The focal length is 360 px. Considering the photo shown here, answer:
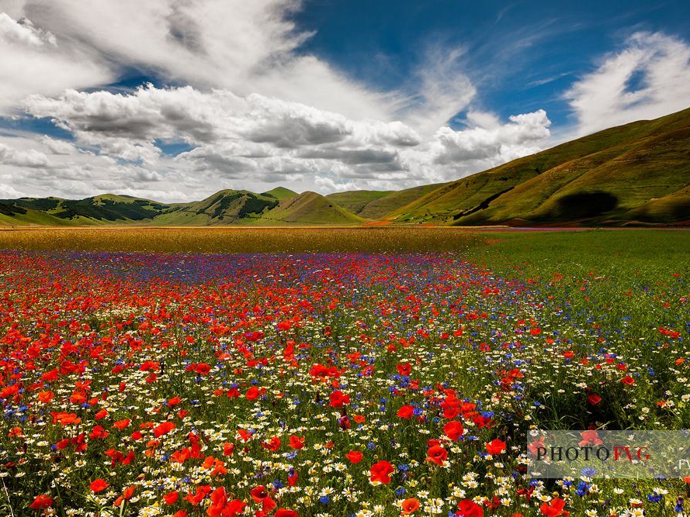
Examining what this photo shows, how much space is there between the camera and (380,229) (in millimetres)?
50600

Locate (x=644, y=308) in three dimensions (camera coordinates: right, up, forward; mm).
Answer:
(7354, -1226, 8541)

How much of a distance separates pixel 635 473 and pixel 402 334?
486 cm

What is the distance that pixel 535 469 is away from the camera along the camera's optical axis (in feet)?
11.5

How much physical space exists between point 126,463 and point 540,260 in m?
22.8

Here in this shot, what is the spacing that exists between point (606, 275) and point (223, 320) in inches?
570

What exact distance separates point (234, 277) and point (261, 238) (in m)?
22.0

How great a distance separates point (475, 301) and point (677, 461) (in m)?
7.36

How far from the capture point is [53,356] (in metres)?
7.08

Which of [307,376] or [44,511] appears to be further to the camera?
[307,376]

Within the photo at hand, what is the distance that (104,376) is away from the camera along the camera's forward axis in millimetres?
6368

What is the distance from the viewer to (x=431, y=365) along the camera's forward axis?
20.9 feet

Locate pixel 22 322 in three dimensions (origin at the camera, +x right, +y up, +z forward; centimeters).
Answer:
(-795, -160, 933)

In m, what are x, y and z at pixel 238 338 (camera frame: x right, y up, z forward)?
(-2.21, -1.68, 7.69)

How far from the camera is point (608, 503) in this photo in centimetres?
294

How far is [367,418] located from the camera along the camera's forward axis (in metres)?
4.63

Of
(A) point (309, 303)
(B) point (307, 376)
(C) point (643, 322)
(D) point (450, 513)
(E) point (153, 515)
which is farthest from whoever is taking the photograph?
(A) point (309, 303)

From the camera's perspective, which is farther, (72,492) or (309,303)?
(309,303)

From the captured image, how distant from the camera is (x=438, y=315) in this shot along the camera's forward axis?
9260 millimetres

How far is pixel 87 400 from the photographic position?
5.35 metres

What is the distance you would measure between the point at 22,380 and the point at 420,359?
6.20 m

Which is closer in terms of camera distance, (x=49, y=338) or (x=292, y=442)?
(x=292, y=442)

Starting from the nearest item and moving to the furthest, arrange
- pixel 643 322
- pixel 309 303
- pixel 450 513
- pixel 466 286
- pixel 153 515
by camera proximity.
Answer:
pixel 450 513 < pixel 153 515 < pixel 643 322 < pixel 309 303 < pixel 466 286
